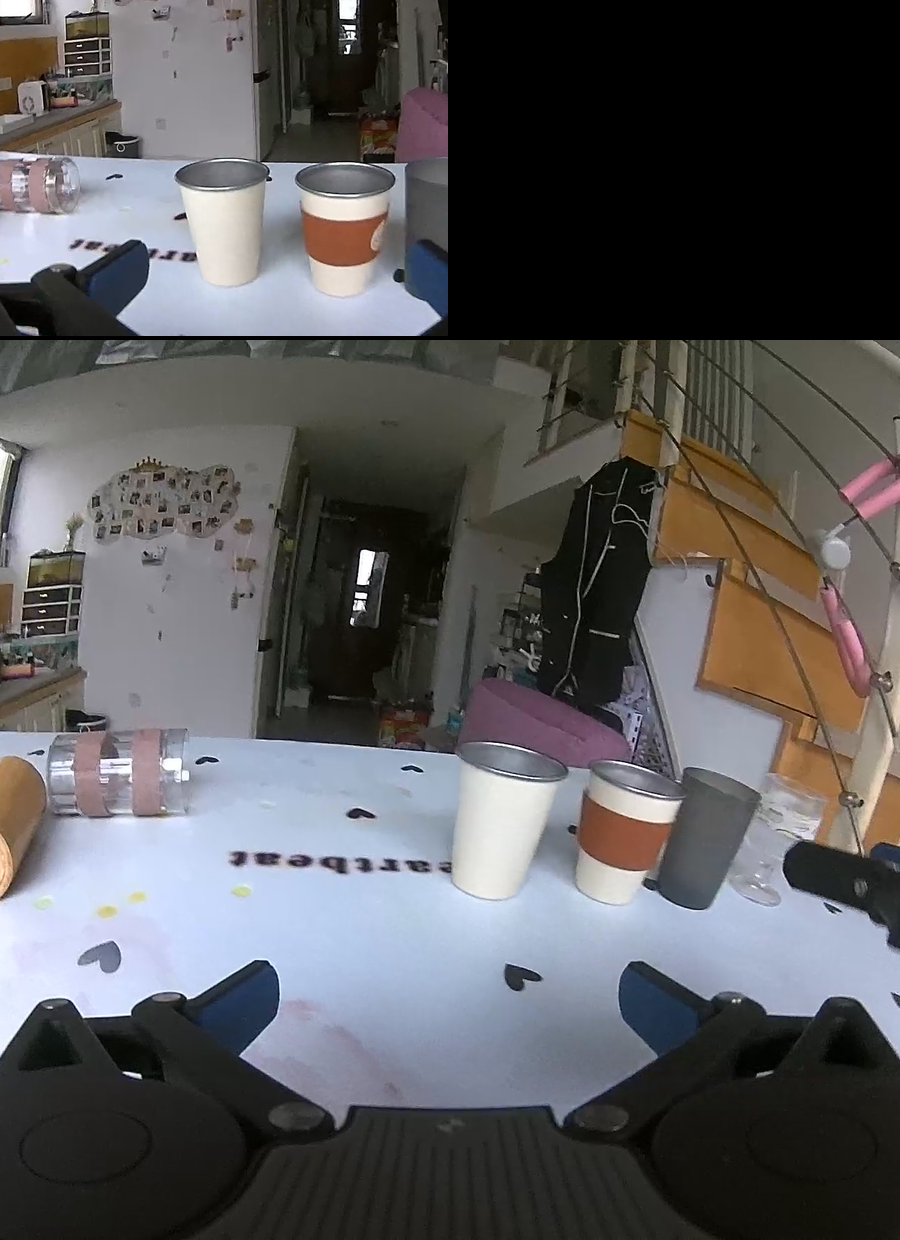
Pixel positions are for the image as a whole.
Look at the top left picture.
Can you estimate how wide the cream cup at (x=224, y=223) actually is? Use inches. -> about 2.5 inches
How far from the grey cup at (x=446, y=206) is the brown sleeve at (x=344, y=231)? Use inches. -> about 3.1 inches
What's the real length of the cream cup at (x=224, y=223), longest dimension? Use inches. -> about 4.5 inches
Looking at this photo, what's the depth of the brown sleeve at (x=344, y=231)? Use inches. -> about 12.2 inches
